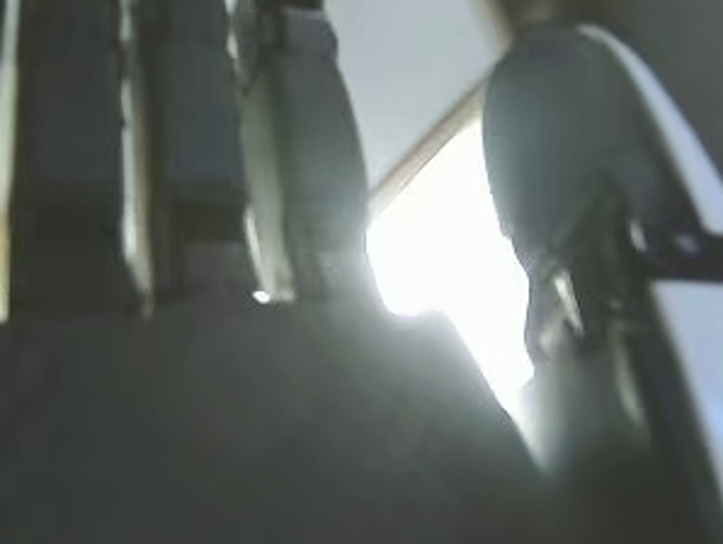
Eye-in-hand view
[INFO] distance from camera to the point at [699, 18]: 79 centimeters
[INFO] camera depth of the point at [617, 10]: 83 centimeters
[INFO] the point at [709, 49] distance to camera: 81 centimeters
